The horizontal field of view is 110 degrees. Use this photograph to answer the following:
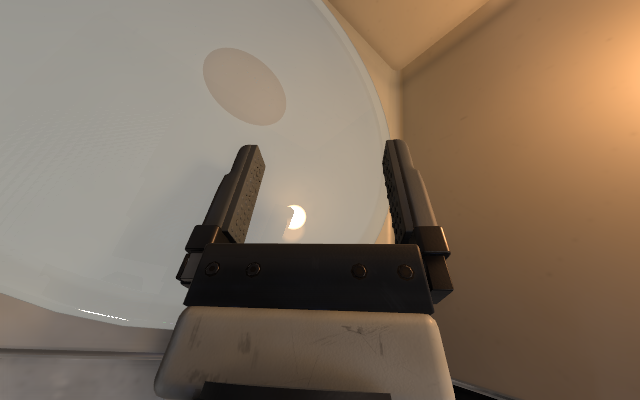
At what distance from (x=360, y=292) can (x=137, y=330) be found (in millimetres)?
99

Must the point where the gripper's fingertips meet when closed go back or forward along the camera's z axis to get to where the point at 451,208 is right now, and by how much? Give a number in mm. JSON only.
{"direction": "forward", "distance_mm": 58}

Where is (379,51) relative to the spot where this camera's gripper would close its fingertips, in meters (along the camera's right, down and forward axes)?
(0.073, -0.158, 0.154)

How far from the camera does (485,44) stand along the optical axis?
0.220 meters

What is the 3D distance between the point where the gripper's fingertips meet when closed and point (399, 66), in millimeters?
245

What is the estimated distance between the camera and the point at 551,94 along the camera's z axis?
0.160m

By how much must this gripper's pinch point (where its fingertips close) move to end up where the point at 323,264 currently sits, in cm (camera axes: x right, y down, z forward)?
(0.0, 4.5, -6.0)

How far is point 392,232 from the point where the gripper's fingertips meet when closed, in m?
0.127

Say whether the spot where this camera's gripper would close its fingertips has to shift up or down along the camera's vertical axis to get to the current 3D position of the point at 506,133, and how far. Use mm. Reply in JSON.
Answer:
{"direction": "up", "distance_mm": 25}

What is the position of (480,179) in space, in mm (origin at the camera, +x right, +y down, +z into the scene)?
(125, -16, 177)

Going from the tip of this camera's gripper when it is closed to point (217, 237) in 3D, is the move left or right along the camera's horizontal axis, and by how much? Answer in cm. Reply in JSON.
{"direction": "left", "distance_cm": 4.0}

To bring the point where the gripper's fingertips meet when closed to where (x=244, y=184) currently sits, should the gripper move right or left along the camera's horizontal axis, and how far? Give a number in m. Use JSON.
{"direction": "left", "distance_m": 0.036}

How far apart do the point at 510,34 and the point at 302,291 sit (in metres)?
0.283

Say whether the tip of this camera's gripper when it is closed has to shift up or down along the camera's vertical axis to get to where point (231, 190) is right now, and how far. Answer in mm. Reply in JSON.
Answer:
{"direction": "down", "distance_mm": 22}

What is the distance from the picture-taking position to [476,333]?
14.3 centimetres

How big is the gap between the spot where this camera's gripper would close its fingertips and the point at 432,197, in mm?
128

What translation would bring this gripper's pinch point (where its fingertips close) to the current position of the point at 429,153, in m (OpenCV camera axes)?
(0.107, -0.020, 0.096)

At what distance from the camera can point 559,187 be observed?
5.44 inches

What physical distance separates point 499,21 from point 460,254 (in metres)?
0.227

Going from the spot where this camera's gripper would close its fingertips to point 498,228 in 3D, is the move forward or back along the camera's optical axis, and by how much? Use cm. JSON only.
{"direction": "forward", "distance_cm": 2.7}
